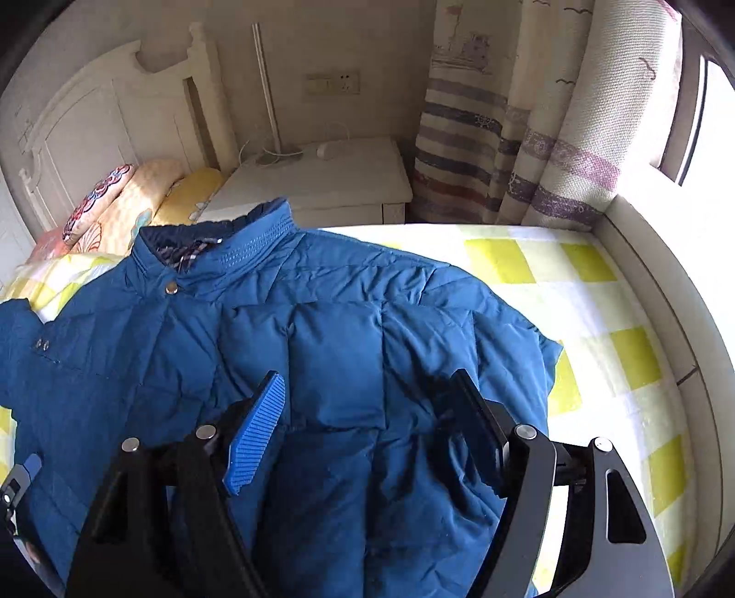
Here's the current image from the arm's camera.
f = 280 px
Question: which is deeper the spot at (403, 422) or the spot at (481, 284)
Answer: spot at (481, 284)

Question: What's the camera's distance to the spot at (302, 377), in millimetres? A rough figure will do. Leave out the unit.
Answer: 133

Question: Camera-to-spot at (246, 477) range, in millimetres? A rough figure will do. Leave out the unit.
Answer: 68

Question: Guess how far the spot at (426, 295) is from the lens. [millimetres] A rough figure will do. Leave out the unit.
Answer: 177

